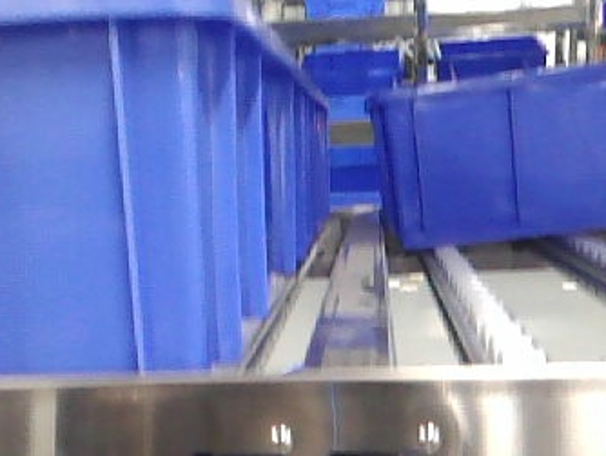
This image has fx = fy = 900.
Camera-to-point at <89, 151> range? It's 13.8 in away.
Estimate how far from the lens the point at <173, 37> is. Somewhere near 13.5 in.
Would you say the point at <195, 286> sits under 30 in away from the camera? yes
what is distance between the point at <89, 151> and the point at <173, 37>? My estimate is 2.2 in.
